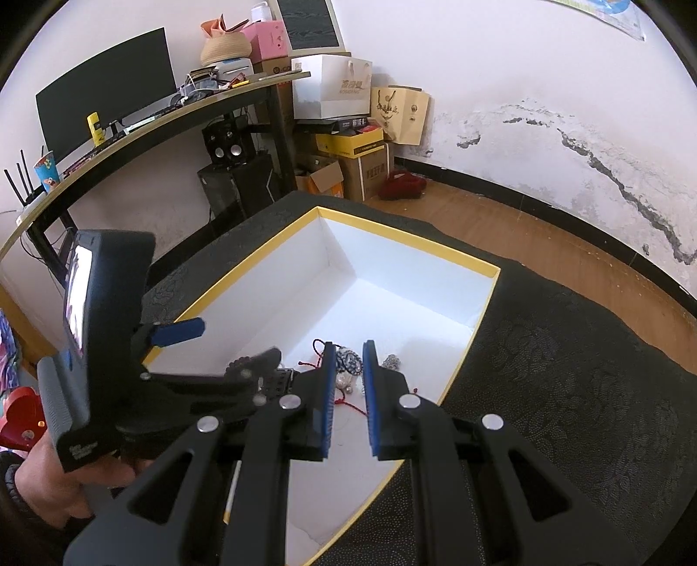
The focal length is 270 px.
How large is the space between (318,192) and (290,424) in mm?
1211

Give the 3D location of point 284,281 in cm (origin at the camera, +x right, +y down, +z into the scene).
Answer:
(-8.7, -0.6, 34.6)

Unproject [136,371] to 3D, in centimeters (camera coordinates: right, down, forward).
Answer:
(-11.8, 4.8, 10.7)

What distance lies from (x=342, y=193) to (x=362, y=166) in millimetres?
175

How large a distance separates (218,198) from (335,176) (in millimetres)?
572

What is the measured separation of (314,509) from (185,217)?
1.40m

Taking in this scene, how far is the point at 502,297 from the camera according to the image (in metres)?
0.34

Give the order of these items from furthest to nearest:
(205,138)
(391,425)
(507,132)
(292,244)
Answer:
(507,132) → (205,138) → (292,244) → (391,425)

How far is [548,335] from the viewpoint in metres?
0.28

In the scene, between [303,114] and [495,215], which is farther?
[495,215]

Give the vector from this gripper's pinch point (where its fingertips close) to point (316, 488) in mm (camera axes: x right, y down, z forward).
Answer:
(-34, 160, 73)

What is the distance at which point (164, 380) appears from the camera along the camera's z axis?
114 millimetres

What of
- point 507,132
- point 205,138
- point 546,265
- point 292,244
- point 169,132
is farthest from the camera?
point 507,132

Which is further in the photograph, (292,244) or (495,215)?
(495,215)

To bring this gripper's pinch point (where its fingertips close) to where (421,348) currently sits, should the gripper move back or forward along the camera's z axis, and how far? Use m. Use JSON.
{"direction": "forward", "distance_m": 0.170}

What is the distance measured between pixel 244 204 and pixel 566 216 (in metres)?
1.64

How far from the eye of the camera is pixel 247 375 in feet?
0.49

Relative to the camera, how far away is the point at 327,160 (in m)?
1.23

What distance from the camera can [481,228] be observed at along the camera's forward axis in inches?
46.88

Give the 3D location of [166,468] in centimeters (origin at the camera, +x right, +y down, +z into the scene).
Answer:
(-4.8, 4.8, 4.5)

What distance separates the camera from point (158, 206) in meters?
1.02

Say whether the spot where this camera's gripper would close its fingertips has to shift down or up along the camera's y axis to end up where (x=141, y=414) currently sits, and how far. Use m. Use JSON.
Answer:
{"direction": "down", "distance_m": 0.026}

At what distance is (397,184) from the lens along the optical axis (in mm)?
1389

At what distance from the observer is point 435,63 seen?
1.02 metres

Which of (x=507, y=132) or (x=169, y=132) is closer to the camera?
(x=169, y=132)

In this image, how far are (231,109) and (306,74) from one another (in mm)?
309

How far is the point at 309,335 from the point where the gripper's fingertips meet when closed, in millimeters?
208
